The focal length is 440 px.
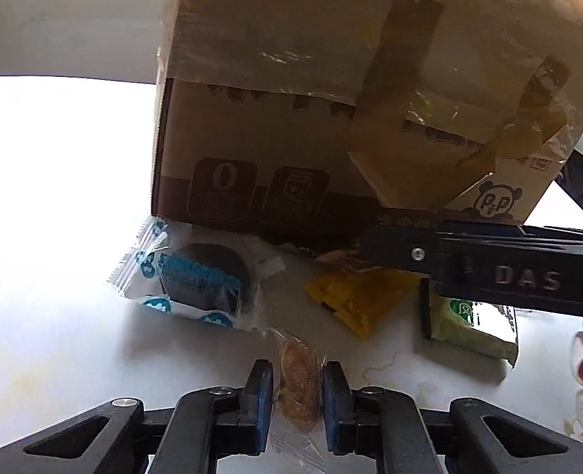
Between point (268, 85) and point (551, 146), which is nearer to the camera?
point (268, 85)

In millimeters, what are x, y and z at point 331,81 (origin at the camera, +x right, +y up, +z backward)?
(20, 79, -213)

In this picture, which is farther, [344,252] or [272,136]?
[344,252]

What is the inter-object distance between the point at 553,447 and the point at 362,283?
0.185m

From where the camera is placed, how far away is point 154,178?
0.233 m

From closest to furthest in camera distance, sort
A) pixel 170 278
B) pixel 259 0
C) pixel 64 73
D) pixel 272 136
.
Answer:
1. pixel 259 0
2. pixel 170 278
3. pixel 272 136
4. pixel 64 73

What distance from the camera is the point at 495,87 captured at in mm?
231

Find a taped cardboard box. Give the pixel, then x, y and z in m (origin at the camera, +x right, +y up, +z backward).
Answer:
(362, 64), at (0.036, 0.088, -0.209)

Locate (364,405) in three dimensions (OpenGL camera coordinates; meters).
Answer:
(0.018, -0.041, -0.101)

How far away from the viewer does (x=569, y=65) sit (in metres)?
0.227

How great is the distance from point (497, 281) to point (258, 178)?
0.147 m

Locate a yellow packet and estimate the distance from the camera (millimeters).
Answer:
(362, 299), 244 millimeters

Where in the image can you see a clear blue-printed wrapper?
[201, 279]

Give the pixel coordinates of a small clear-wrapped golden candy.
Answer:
(297, 387)

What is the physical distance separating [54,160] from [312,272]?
0.648 feet

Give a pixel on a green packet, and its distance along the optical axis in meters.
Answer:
[471,332], 0.241 meters

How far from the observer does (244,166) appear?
9.35 inches

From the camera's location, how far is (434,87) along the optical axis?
0.224 metres

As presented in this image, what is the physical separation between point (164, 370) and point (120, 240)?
8.8 cm

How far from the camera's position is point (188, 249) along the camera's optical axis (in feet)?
0.736

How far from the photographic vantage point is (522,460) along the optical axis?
0.063 metres

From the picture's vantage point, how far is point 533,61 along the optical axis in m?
0.222
